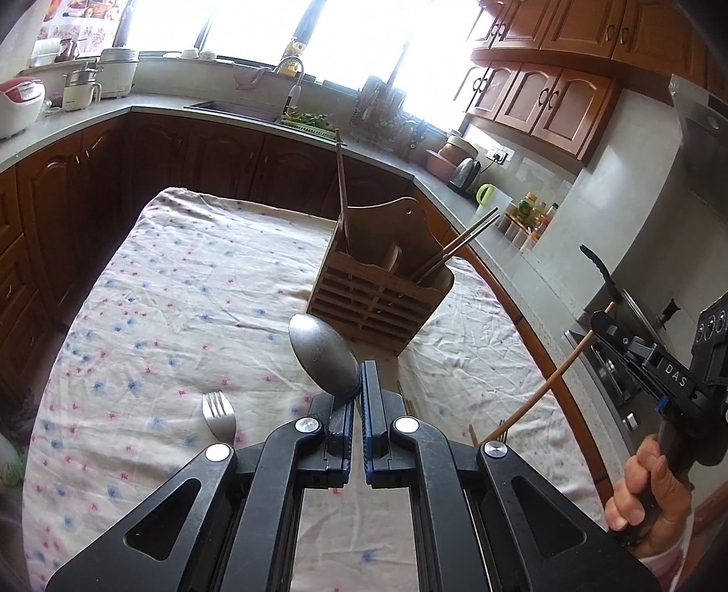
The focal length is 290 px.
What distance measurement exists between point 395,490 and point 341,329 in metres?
0.205

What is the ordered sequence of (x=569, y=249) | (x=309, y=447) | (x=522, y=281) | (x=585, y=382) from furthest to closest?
(x=569, y=249) → (x=522, y=281) → (x=585, y=382) → (x=309, y=447)

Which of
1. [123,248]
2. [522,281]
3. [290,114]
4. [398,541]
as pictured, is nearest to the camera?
[398,541]

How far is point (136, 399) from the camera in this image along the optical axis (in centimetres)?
19.1

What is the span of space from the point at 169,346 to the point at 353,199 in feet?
3.969

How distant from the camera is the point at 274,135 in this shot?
1057mm

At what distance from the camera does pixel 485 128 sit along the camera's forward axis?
1.600 metres

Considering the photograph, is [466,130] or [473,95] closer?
[473,95]

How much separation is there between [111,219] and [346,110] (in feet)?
4.792

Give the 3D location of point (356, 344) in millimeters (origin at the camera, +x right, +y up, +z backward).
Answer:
(-10, -64, -375)

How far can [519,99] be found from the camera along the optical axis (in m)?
1.012

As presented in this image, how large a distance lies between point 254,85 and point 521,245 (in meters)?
1.639

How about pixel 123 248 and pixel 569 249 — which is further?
pixel 569 249

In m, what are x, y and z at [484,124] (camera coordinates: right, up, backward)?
(0.810, 1.128, -1.550)

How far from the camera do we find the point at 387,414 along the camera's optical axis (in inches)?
3.34

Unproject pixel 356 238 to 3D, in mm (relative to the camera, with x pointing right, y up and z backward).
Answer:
(-9, 71, -350)

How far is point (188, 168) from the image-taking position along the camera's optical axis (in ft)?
3.444

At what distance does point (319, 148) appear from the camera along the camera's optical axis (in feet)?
3.743

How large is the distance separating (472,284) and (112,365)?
0.714 m

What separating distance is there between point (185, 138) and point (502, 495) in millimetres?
1418

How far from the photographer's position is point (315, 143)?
1.117 meters

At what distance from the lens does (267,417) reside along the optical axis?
0.249 meters

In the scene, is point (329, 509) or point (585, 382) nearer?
point (329, 509)
